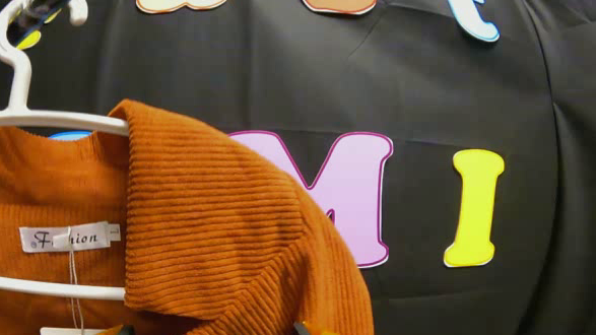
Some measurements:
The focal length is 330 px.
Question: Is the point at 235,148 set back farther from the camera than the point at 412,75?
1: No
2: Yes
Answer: 1

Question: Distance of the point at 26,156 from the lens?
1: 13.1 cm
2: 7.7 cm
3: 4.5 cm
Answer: 1

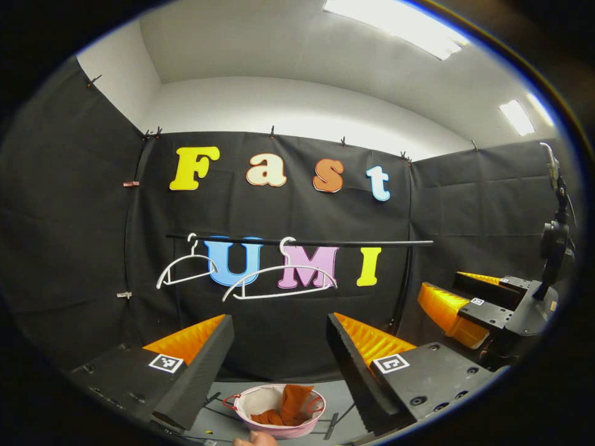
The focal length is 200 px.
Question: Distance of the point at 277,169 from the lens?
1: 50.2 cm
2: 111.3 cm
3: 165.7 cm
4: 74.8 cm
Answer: 2

